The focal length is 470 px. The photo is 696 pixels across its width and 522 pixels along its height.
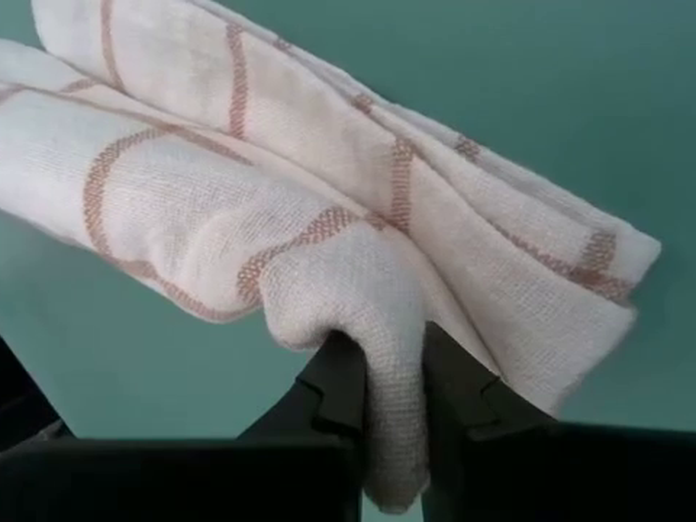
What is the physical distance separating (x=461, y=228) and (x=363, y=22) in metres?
0.069

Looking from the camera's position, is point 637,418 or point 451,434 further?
point 637,418

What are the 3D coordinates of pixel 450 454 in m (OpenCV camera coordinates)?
(0.015, 0.029, 0.070)

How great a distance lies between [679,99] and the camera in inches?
4.06

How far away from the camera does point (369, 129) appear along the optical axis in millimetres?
134

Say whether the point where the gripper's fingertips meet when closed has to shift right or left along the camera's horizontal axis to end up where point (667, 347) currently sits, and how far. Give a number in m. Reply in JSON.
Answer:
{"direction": "right", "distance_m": 0.072}

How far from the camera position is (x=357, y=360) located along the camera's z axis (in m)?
0.084

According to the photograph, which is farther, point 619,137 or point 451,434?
point 619,137

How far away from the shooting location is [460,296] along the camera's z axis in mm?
128

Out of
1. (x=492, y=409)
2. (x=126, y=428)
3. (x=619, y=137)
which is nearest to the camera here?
(x=492, y=409)

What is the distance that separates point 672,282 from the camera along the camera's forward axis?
11.3 centimetres

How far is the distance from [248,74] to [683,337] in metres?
0.139

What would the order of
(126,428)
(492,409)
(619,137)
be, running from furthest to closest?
(126,428), (619,137), (492,409)

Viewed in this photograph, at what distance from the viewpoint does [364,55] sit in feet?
0.469

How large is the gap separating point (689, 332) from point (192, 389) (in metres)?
0.230

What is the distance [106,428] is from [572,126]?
1.244ft

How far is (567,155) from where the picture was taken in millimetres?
118

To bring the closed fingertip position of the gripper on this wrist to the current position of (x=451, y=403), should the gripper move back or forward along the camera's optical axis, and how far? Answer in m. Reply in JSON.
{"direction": "back", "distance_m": 0.040}

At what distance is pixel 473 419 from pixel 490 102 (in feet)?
0.298

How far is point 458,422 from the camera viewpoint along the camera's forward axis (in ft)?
0.216

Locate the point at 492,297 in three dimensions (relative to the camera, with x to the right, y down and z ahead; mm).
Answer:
(38, 10, 124)

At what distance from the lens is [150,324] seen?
0.267m

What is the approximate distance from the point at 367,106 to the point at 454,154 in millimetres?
30

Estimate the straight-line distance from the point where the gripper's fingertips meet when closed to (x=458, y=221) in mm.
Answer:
41

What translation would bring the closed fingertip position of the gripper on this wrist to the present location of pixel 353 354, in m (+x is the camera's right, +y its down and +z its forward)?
(-0.005, -0.002, -0.023)

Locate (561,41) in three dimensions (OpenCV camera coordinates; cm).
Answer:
(5.1, -5.2, 11.2)
